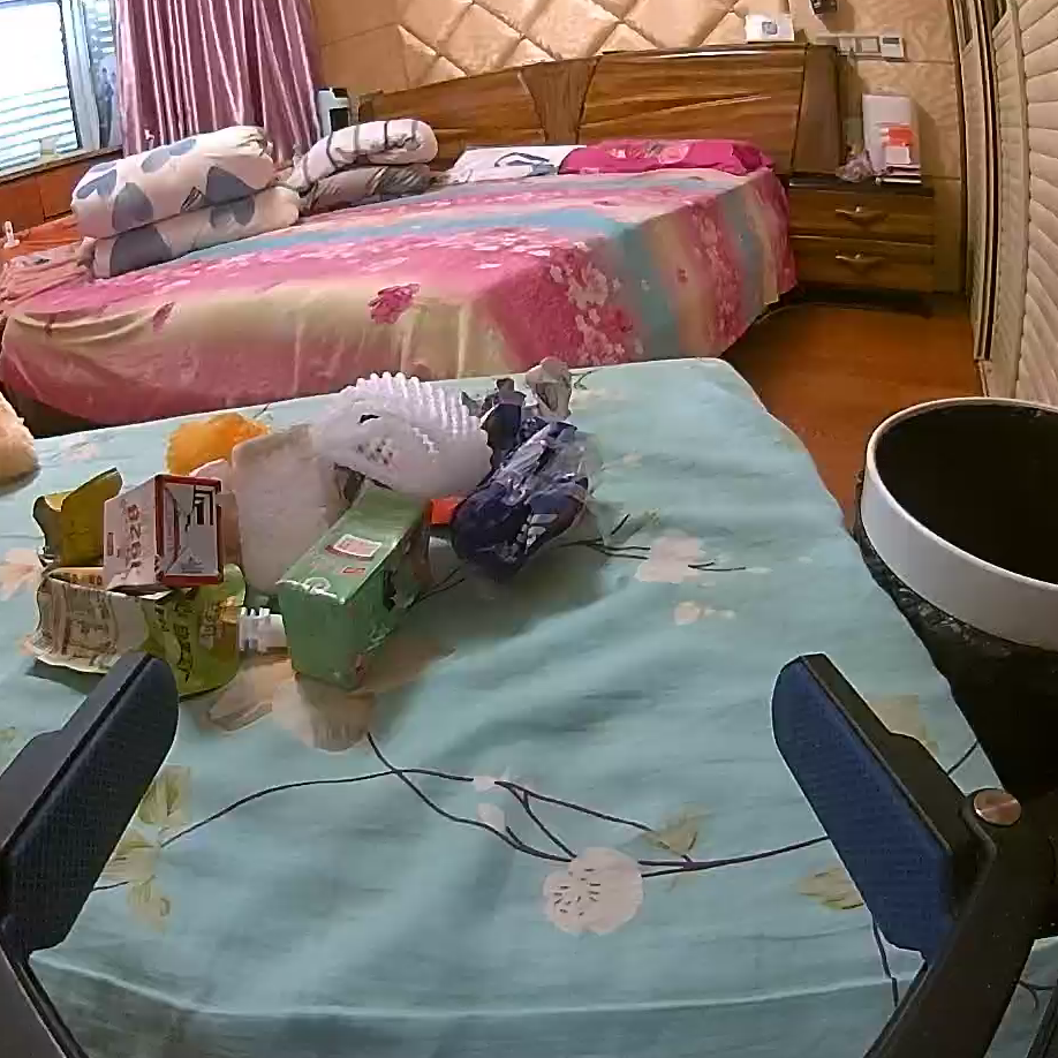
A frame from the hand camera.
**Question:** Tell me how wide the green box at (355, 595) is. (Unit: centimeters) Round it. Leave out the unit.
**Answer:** 5

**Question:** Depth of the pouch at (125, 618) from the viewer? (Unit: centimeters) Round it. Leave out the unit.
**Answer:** 28

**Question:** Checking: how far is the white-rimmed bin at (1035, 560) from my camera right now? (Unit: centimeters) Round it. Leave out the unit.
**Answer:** 33

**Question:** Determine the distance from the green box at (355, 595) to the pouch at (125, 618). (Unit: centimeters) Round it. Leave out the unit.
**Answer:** 11

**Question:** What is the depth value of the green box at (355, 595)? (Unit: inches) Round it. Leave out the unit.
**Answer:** 10

